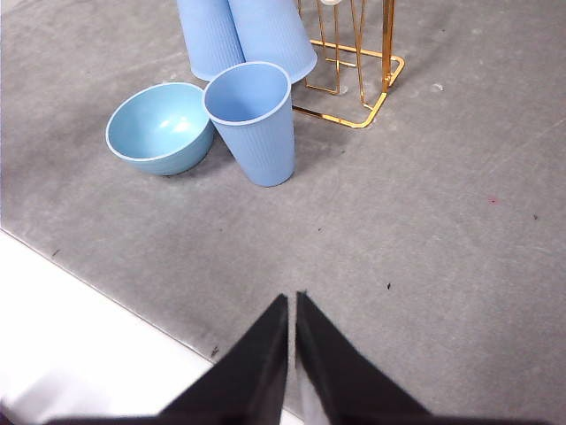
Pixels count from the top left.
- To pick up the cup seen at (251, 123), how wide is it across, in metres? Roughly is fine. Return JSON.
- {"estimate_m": 0.07}
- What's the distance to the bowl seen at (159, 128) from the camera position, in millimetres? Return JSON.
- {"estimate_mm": 488}
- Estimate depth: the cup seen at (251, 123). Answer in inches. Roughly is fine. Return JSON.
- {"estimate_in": 13}
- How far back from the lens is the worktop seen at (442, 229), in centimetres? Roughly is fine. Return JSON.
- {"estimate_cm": 37}
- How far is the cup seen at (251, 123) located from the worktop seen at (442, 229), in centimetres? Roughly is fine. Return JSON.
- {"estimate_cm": 20}
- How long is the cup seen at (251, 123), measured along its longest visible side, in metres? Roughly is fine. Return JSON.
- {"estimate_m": 0.12}
